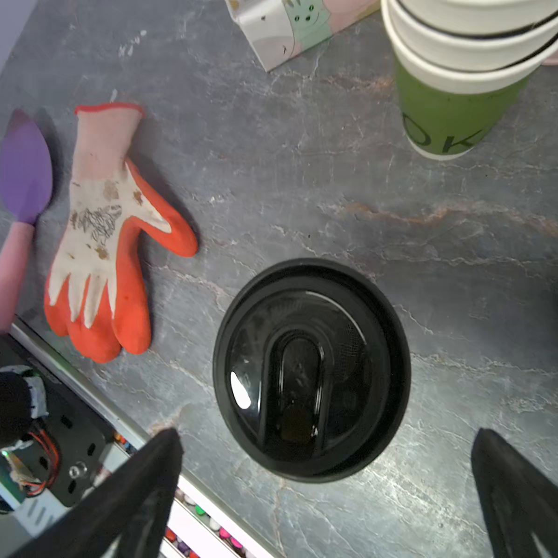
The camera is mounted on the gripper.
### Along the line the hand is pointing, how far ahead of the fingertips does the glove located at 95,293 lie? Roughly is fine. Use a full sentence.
In the gripper's forward direction, the gap from the tips to the glove located at 95,293 measures 17 cm.

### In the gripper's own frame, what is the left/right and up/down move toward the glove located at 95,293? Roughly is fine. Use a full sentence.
It's 20 cm to the left and 5 cm down in the gripper's frame.

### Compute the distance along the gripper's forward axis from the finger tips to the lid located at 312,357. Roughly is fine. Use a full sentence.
Measured along the approach axis, the fingertips are short of the lid located at 312,357 by 3 cm.

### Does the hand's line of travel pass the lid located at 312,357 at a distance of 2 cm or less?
yes

